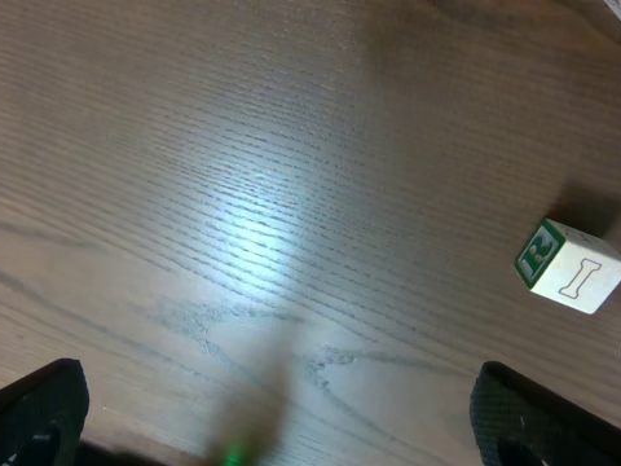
Sharing only one half of the picture, right or left, which half would mostly leave out the block @ (572, 269)? Answer: left
Suppose the image is mirrored so that its left and right trade places. Is the block @ (572, 269) then on the right or left side? Answer: left
